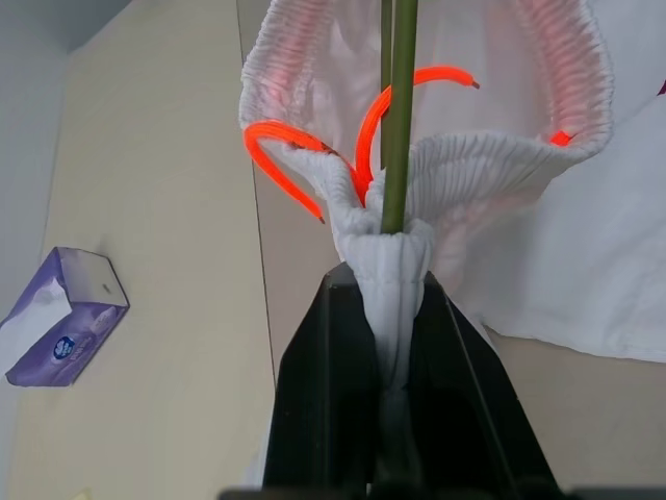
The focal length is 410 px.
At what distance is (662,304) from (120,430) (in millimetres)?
430

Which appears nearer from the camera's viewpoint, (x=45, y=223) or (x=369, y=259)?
(x=369, y=259)

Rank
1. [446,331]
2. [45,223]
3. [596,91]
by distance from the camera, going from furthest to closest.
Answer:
[45,223]
[596,91]
[446,331]

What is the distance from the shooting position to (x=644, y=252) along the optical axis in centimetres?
20.4

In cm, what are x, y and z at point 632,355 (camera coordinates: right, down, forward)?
(14.6, 5.1, 19.7)

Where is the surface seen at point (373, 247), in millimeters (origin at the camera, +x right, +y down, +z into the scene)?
(6, -1, 65)

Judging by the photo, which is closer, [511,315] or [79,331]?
[511,315]

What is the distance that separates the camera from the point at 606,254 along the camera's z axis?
0.212m

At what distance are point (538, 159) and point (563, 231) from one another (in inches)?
6.17

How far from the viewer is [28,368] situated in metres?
0.391

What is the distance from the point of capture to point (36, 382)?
40.9cm

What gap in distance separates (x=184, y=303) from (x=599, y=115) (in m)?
0.360

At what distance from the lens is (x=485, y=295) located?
0.770ft

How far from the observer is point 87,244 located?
1.665 feet

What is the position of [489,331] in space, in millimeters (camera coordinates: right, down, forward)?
(90, 46, 233)

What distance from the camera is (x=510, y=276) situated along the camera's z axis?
232mm

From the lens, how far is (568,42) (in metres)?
0.107

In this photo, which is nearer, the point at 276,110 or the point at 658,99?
the point at 276,110

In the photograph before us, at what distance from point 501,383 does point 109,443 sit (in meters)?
0.433

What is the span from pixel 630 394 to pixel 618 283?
0.176ft

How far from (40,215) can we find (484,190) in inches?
25.65

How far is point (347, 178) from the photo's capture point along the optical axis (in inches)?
3.43

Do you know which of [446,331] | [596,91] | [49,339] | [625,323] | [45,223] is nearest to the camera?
[446,331]
